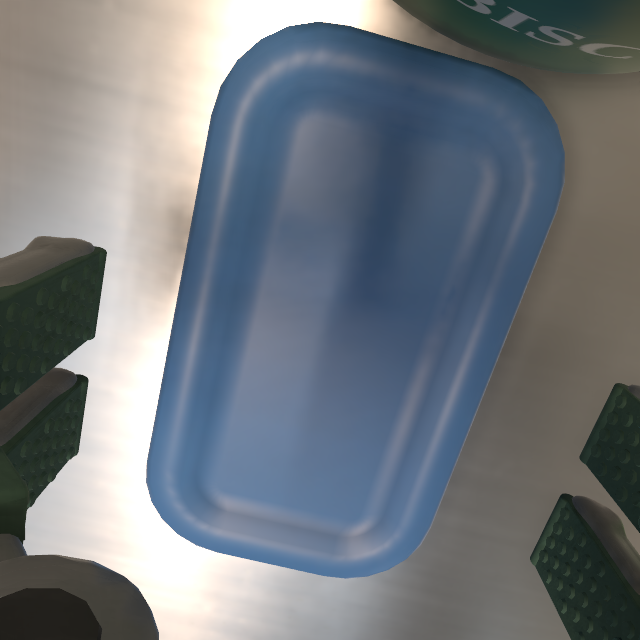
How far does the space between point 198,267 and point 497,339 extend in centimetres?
9.0

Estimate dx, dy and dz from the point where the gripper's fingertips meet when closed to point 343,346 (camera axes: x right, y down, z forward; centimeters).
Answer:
(0.3, -1.4, 4.3)

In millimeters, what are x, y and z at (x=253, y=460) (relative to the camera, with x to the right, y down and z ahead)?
(-22, 46, 184)

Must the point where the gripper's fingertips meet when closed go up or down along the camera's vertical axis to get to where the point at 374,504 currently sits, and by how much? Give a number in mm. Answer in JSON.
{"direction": "down", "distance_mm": 40}

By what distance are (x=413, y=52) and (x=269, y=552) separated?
16.1cm

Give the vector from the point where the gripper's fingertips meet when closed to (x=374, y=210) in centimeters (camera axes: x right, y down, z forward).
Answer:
(1.1, -5.3, 3.0)

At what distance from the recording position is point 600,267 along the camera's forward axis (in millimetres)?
174

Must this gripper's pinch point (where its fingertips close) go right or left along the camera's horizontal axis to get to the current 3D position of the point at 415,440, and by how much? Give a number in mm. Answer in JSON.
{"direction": "right", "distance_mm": 27}

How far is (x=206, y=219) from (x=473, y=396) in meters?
0.095

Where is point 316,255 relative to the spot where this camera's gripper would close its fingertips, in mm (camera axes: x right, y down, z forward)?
(-5, -41, 34)

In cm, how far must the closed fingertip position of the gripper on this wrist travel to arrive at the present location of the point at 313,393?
4.9

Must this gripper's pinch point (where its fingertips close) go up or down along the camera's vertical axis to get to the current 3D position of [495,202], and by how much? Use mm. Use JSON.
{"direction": "up", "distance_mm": 55}

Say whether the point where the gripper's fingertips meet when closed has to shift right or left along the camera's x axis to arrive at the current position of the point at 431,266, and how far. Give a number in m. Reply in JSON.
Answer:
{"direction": "right", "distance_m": 0.028}

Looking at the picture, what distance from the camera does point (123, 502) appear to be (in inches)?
8.09

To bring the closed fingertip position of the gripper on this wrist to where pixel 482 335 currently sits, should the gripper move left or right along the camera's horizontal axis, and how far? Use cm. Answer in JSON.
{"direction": "right", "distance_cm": 4.4}

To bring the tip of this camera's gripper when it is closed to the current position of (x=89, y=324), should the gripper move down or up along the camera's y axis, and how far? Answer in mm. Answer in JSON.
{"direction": "up", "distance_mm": 21}

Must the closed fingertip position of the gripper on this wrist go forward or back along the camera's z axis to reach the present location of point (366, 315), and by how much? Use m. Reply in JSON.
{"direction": "forward", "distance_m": 0.040}

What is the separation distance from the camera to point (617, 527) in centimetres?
12.3

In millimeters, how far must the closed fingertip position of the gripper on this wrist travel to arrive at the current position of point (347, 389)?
48

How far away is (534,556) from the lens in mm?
136
